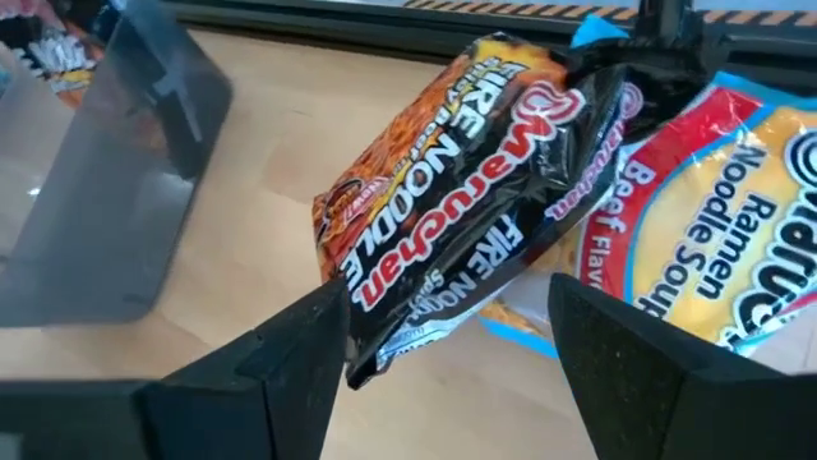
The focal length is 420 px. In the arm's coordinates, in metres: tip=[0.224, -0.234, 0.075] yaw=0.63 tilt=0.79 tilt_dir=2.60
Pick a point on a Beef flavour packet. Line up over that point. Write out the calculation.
Beef flavour packet: at (715, 219)
Where the gripper would land: (462, 309)
Gap right in the picture ~ 0.076 m
Gap up in the picture ~ 0.026 m
Picture right, in the arm's axes = (cos(yaw), sin(yaw)) = (cos(0.63), sin(0.63)) = (0.808, 0.589)
Picture up, in the arm's axes = (-sin(yaw), cos(yaw)) = (-0.589, 0.808)
Move = gap right * picture right + gap up * picture up = 0.076 * (0.808, 0.589) + 0.026 * (-0.589, 0.808) = (0.046, 0.066) m
New position = tip + move = (0.224, -0.234) + (0.046, 0.066) = (0.270, -0.168) m
Length of the move = sqrt(0.046**2 + 0.066**2) = 0.080 m
Lined up already (within 0.02 m)? 0.080 >= 0.02, so no
